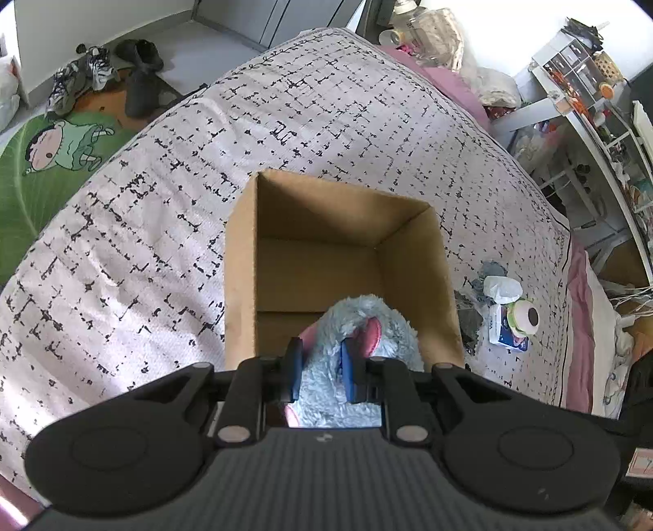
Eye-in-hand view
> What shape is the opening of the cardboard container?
Roughly rectangular
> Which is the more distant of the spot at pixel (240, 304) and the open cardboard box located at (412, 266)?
The open cardboard box located at (412, 266)
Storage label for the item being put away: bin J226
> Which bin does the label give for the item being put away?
Bin J226
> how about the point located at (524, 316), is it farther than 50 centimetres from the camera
No
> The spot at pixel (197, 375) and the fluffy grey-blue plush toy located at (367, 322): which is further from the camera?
The fluffy grey-blue plush toy located at (367, 322)
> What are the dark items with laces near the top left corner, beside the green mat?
They are shoes.
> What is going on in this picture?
A black gripper is holding a fluffy item over an open cardboard box on a bed with a patterned cover, with shoes and a cluttered shelf in the background.
